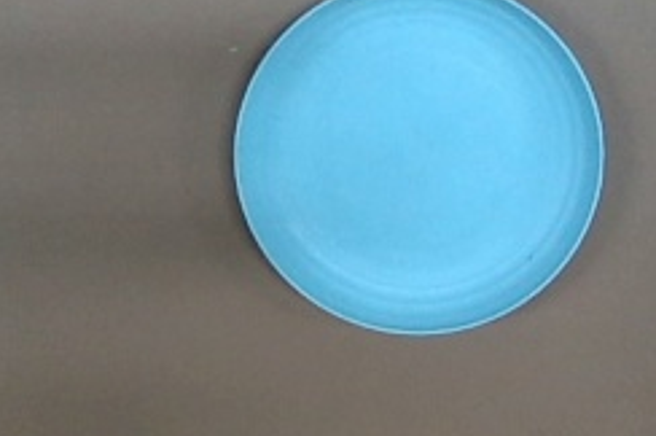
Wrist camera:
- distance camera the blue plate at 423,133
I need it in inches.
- Roughly 22.6 inches
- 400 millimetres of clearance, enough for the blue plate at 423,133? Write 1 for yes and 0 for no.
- 1
